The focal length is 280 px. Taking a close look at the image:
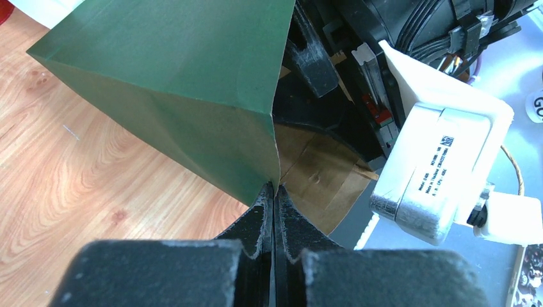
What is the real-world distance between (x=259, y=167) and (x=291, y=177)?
8.7 centimetres

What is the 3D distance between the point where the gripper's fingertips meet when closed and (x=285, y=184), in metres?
0.059

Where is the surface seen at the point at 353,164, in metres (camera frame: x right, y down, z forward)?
(0.054, 0.006, 0.195)

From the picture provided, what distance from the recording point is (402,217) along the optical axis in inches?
3.60

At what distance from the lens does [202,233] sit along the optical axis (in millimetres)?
329

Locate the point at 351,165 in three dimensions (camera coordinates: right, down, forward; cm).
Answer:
(5.3, 0.7, 19.5)

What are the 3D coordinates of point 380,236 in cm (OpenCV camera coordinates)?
(15.0, 11.7, 40.1)

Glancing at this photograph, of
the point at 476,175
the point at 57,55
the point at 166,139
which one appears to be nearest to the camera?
the point at 476,175

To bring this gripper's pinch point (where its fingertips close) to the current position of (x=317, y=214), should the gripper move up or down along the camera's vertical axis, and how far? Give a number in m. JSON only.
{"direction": "down", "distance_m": 0.022}

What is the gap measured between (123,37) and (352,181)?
6.70 inches

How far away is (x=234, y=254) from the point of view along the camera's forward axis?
0.033 meters

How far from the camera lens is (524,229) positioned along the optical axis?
0.354ft

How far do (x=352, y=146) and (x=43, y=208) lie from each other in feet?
1.029

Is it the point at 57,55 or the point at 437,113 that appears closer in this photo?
the point at 437,113

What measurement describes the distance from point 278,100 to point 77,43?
0.150m

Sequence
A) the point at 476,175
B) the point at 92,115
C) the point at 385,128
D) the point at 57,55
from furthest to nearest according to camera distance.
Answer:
the point at 92,115 > the point at 57,55 > the point at 385,128 > the point at 476,175

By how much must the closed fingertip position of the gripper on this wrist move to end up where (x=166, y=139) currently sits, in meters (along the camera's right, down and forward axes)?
(-0.067, -0.028, 0.022)

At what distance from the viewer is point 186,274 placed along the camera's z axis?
0.032m

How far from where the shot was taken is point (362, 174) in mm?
189

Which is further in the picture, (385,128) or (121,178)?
(121,178)

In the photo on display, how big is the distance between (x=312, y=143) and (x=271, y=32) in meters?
0.124

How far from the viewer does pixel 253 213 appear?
3.92 inches

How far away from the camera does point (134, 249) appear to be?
0.034 meters

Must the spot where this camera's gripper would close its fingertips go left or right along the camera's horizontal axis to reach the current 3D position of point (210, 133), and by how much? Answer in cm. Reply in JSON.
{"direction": "left", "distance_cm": 2.8}

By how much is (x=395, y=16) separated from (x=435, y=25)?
0.021 metres

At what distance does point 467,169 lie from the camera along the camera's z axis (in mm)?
86

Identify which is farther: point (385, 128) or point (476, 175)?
point (385, 128)
